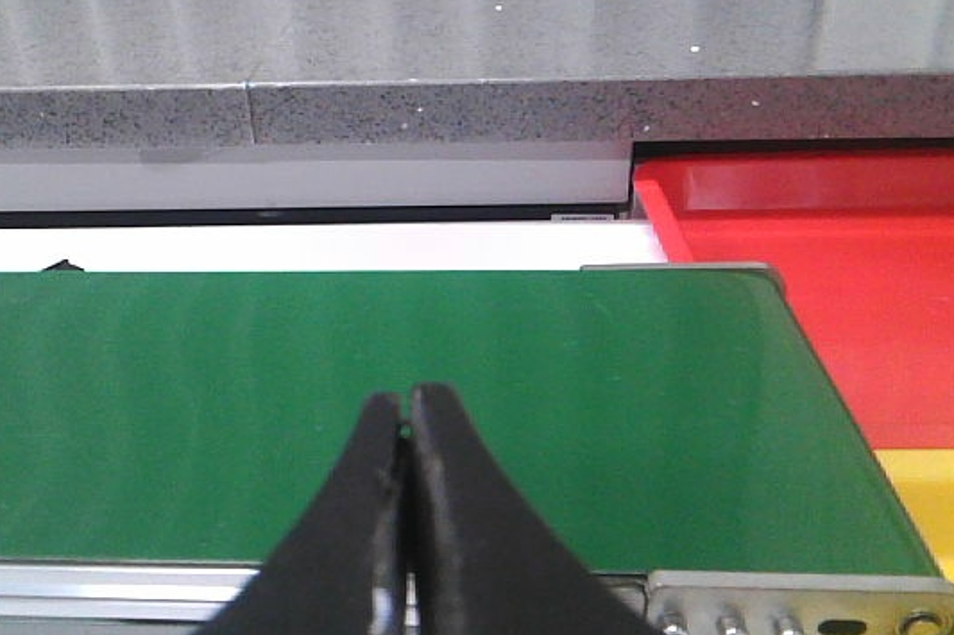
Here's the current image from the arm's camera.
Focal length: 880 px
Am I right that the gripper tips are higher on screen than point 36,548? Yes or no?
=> yes
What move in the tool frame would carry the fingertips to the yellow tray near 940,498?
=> 18.0 centimetres to the right; 12.6 centimetres down; 15.5 centimetres forward
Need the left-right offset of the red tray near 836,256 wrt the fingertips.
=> 23.6 centimetres to the right
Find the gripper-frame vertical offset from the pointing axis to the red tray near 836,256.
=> 12.3 centimetres down
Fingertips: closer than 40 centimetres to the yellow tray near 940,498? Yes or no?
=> yes
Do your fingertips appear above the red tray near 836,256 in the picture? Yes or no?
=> no
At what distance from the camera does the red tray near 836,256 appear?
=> 49.3 centimetres
